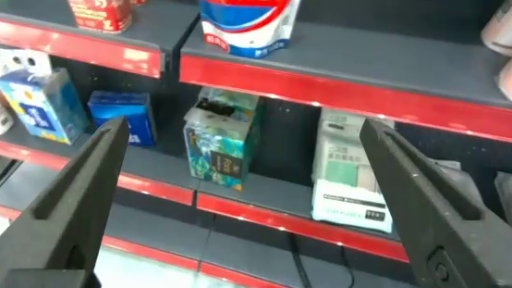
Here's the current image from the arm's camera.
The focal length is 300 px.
Q: how wide would u say the teal box at <42, 97> is
Round it. Say it as you would aloud.
A: fifteen centimetres
